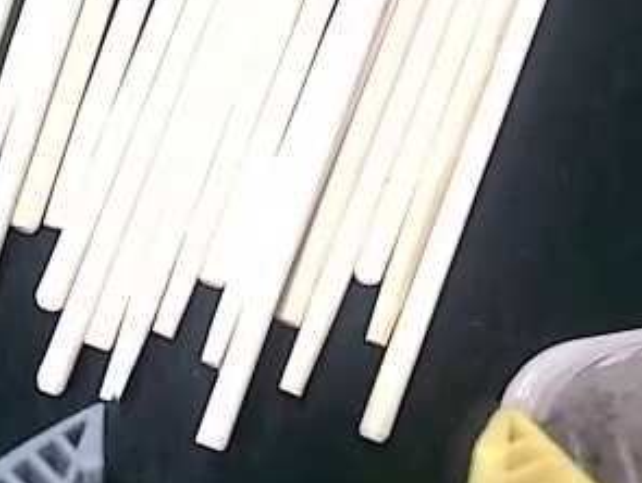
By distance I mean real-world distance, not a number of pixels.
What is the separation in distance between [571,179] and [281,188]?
0.187ft

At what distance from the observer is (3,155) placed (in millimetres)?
183

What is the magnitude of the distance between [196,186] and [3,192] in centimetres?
3.7

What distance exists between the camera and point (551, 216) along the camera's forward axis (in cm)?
20.2

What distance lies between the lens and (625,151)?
207mm

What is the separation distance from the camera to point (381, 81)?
7.82 inches

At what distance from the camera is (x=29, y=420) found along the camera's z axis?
0.176 m

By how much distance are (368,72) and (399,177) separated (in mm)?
22

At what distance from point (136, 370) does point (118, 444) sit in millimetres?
14

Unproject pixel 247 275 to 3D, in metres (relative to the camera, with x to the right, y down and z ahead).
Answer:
(-0.014, 0.006, 0.186)

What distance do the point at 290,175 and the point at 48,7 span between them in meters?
0.058

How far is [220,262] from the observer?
7.33 inches

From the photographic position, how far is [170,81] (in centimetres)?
19.2

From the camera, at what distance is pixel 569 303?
19.9 cm

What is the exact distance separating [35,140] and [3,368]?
0.145ft

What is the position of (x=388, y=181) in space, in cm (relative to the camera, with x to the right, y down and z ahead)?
(1.3, -1.1, 19.6)

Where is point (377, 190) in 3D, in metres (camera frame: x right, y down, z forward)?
(0.011, -0.010, 0.195)

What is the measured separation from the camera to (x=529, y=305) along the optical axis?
7.77 inches
